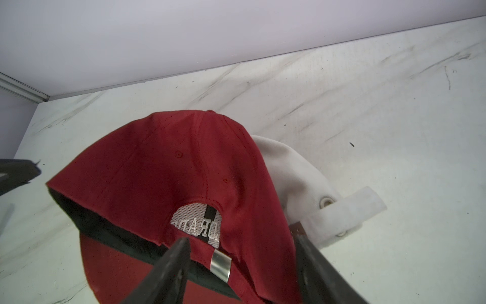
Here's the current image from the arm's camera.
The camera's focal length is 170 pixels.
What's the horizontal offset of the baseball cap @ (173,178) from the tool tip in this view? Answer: 7.2 cm to the left.
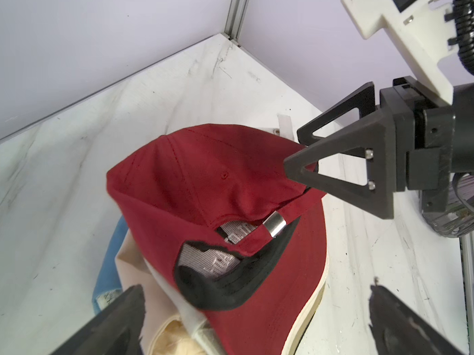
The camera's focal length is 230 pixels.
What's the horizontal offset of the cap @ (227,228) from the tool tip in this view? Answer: 3.4 cm to the left.
